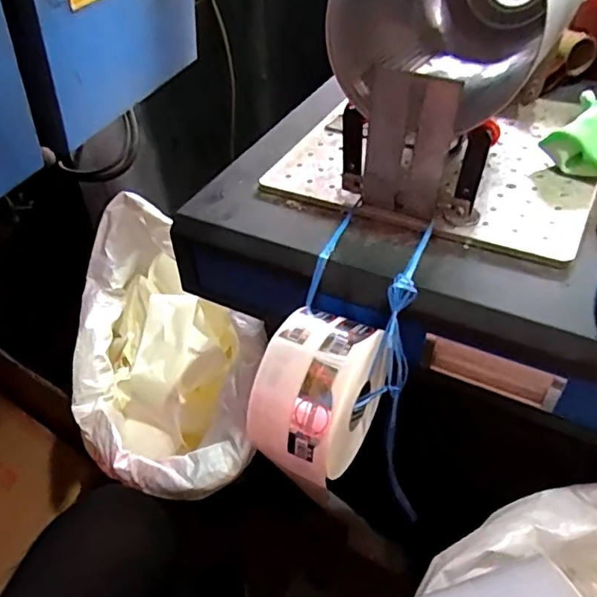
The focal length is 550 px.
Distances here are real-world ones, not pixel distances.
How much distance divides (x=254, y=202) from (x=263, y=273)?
0.082m

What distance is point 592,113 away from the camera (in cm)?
54.8

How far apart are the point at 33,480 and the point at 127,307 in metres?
0.390

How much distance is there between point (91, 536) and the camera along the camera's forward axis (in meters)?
0.458

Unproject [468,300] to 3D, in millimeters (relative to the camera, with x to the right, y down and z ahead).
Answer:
(131, 2, 448)

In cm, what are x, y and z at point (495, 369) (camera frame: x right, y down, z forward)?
(15.6, 5.8, 45.8)

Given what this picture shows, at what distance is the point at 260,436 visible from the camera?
0.447m

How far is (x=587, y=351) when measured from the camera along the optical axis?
0.419m

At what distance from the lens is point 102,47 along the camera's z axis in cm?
60.7

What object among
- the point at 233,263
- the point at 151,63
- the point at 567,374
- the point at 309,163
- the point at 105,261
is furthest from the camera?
the point at 105,261

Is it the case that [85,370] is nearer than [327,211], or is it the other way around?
[327,211]

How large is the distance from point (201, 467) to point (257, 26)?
4.162 ft

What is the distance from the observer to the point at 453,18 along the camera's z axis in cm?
63.3

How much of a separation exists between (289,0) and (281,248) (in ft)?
3.976

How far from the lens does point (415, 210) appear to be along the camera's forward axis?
0.517m

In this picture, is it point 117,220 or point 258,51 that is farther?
point 258,51

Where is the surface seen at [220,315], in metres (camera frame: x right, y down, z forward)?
(-0.124, 0.027, 0.849)

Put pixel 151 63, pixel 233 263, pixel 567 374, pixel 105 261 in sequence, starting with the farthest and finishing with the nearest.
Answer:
1. pixel 105 261
2. pixel 151 63
3. pixel 233 263
4. pixel 567 374

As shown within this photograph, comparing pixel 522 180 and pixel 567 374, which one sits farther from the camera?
pixel 522 180

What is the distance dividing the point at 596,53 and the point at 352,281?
46.7 centimetres

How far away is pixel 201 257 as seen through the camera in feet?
1.780

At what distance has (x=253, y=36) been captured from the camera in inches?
60.11

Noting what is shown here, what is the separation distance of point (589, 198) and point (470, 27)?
0.254 m
